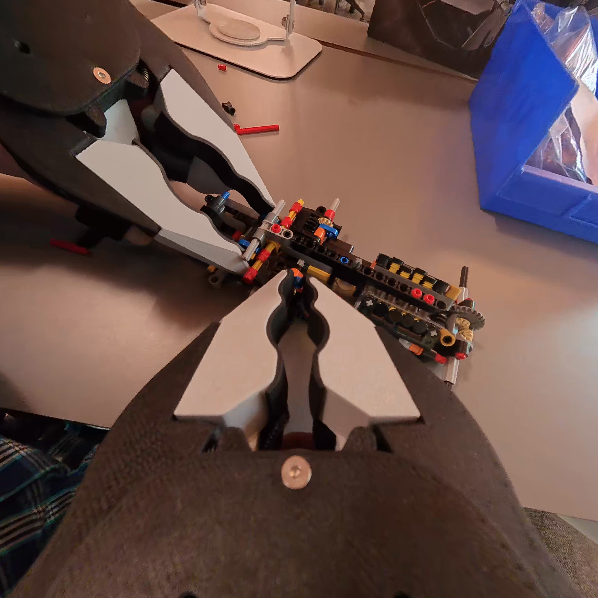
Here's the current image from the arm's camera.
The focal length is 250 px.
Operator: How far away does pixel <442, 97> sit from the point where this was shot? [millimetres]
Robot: 381 mm
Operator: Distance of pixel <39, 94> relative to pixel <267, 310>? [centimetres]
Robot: 11.9 cm
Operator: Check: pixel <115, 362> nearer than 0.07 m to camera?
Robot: nope
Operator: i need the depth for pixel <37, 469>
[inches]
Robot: 3.9 in
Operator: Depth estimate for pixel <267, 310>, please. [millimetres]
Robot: 101 mm
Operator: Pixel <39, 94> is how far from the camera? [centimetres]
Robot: 9.5 cm
